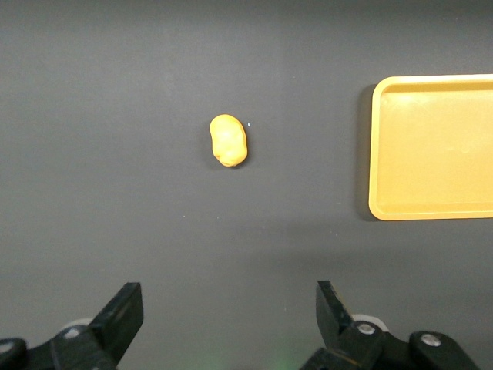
Question: If the tray at column 432, row 153 were knocked straight sideways toward the farther of the photo's left and right edges, which edge would it head for, right or left?
Answer: left

Question: If I push the tray at column 432, row 153 from its right side, will it move toward the centre or away from the centre of the photo?
Answer: toward the centre

